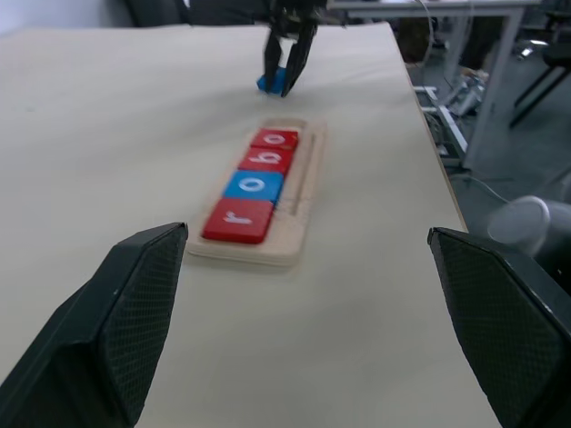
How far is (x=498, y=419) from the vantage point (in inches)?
2.77

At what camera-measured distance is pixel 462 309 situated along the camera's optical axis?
0.084m

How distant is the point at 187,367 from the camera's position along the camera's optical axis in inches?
4.34

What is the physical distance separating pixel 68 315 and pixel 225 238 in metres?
0.107

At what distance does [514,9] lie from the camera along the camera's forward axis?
1043mm

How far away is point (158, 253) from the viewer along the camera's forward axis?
7.8 centimetres

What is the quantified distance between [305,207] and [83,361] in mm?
140

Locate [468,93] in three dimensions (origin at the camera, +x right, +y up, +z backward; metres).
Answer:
(0.872, 0.577, -1.709)

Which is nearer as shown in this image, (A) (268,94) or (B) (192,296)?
(B) (192,296)

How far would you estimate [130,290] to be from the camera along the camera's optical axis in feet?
0.209

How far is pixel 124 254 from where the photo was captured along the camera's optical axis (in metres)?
0.071

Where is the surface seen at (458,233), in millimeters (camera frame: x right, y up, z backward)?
(43, -5, -90)

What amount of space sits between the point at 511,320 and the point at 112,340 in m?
0.071

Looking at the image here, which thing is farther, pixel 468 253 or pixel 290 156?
pixel 290 156

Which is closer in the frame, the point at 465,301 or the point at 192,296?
the point at 465,301

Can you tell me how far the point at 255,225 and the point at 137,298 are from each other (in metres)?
0.102

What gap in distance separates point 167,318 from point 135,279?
2.3 cm

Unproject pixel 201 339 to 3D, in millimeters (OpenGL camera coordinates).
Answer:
(-29, -43, -121)

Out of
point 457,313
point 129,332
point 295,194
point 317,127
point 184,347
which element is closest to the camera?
point 129,332

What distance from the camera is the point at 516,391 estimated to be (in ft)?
0.215

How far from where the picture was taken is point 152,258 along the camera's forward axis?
0.074 m

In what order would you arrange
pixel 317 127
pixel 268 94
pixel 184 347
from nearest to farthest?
pixel 184 347 < pixel 317 127 < pixel 268 94
